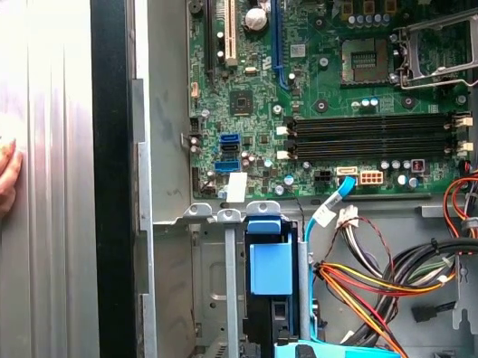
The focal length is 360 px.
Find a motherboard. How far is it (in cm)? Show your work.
Position in the image: (314, 92)
Opposite edges: (189, 99), (467, 99)
Size in the image = 467 - 189 = 278 px
Actual size ≈ 24.4 cm
Distance = focal length * actual size / size in the image = 360 * 24.4 / 278 = 31.6 cm
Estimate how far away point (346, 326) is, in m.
0.333
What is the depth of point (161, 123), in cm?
27.2
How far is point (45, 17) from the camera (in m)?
0.367
